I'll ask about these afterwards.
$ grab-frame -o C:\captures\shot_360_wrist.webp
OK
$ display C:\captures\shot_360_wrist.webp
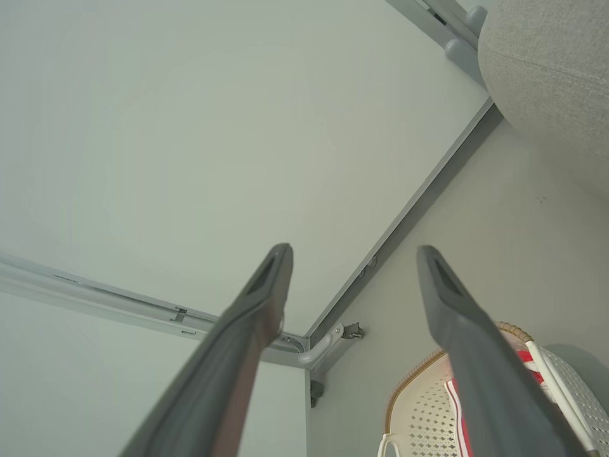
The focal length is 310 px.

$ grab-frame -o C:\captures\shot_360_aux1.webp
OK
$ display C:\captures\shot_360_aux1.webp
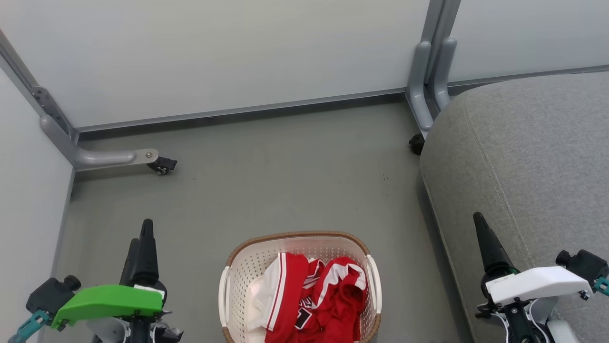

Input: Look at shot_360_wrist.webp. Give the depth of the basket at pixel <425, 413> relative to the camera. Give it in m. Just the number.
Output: 0.495
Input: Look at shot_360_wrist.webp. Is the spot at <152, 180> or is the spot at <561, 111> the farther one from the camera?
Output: spot at <152, 180>
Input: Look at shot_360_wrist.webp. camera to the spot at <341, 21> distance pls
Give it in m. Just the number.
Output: 0.587
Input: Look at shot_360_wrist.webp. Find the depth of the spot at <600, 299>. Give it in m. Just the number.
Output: 0.385
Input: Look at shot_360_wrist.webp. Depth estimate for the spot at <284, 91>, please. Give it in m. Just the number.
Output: 0.659
